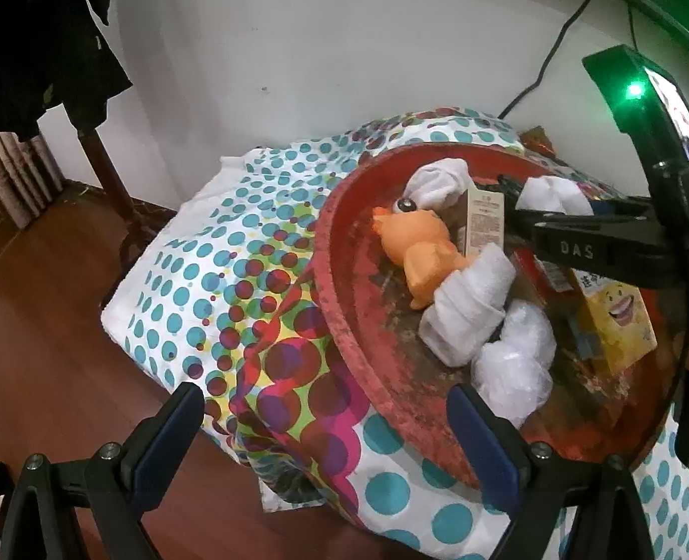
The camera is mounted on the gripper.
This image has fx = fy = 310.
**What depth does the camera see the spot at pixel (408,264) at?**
Its depth is about 19 cm.

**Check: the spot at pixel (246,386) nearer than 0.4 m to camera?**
yes

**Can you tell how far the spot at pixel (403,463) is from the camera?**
The camera is 15 cm from the spot at pixel (403,463).

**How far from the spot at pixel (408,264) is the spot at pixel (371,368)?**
I'd say 7 cm.

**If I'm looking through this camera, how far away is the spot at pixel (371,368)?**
I'd say 14 cm.

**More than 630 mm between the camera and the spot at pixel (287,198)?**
no

